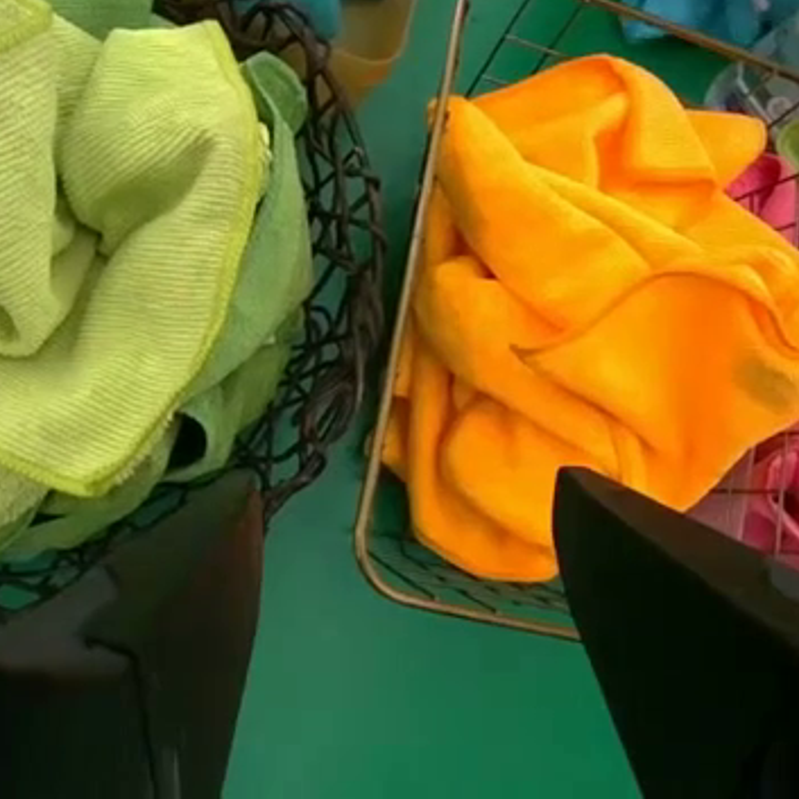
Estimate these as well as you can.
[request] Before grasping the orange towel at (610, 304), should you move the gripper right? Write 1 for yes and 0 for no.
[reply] 1
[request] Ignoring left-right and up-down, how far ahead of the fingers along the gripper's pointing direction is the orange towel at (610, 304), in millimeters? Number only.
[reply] 191
